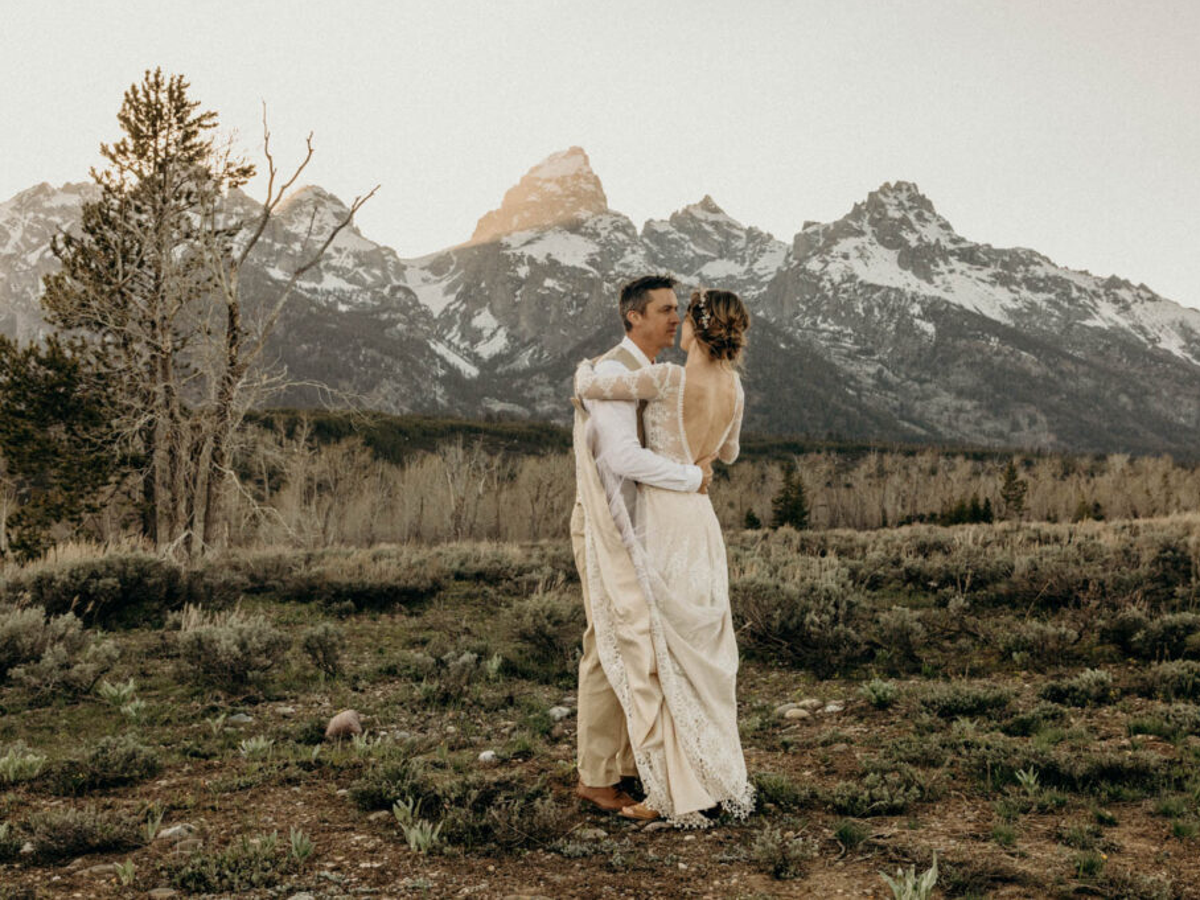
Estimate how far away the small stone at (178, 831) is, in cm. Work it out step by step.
Endpoints: (155, 839), (195, 827)
Actual span ~ 18.9 cm
Span in the image = sqrt((195 - 155)**2 + (839 - 827)**2) = 42 px
Focal length ~ 820 px
Depth = focal length * actual span / span in the image = 820 * 18.9 / 42 = 369.0 cm
